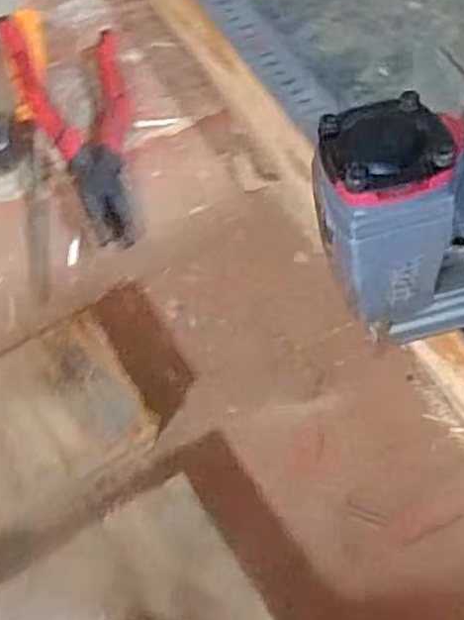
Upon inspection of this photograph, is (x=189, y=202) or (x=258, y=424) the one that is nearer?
(x=258, y=424)

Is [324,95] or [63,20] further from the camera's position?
[63,20]

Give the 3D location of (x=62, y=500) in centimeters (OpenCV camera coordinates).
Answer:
(-8.9, 10.0, 38.2)

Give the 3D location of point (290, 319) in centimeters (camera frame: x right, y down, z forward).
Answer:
(3.8, 0.6, 48.9)

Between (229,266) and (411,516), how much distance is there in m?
0.193

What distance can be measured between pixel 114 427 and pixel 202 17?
30.9 cm

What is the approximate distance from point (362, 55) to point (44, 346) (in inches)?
57.89

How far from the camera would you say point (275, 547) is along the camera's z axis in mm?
415

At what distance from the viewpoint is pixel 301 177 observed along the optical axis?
1.665ft

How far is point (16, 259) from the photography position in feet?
1.571

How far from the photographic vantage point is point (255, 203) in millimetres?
528

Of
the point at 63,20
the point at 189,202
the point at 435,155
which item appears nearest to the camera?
the point at 435,155

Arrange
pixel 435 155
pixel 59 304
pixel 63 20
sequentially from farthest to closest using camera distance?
pixel 63 20
pixel 59 304
pixel 435 155

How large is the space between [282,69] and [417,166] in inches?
9.39

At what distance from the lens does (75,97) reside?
553mm

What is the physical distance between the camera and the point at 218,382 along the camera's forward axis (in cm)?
45.2

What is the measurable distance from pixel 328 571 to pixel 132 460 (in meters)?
0.126

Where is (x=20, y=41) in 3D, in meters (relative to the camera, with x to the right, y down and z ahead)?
(-0.153, -0.194, 0.511)

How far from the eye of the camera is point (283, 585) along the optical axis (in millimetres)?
408

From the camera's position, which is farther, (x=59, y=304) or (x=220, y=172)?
(x=220, y=172)

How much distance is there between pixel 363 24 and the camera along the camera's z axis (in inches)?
67.40

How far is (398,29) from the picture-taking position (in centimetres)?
172.3

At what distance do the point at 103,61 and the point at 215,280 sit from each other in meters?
0.210
